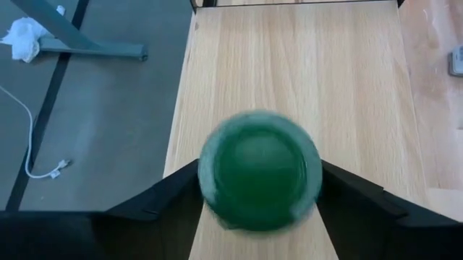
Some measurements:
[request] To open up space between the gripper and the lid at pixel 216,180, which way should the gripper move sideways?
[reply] right
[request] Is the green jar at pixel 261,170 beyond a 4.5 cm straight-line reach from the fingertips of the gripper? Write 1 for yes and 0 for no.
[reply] 0
